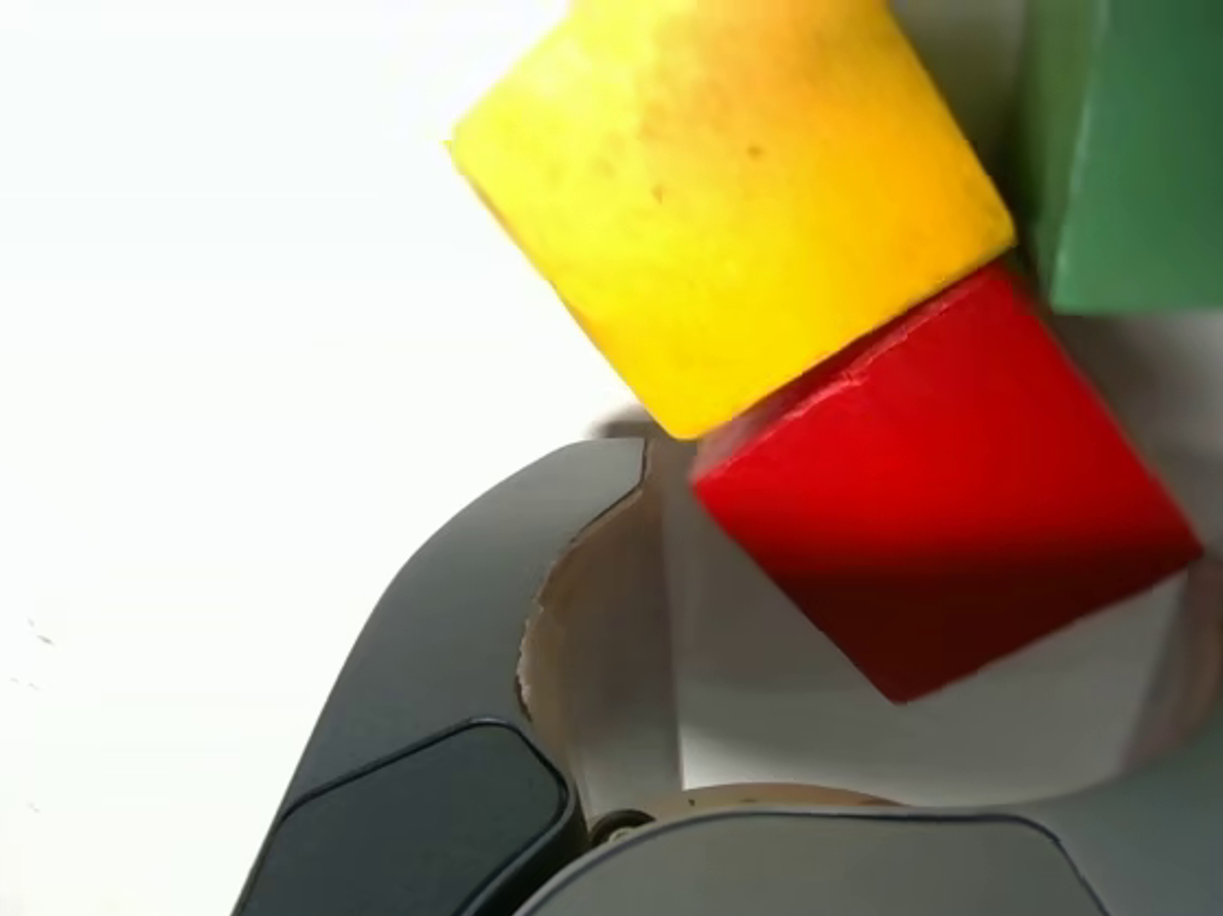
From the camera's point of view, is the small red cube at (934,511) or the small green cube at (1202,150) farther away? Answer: The small red cube.
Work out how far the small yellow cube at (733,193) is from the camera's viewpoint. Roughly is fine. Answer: 8 cm.
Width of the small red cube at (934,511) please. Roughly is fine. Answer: 4 cm.
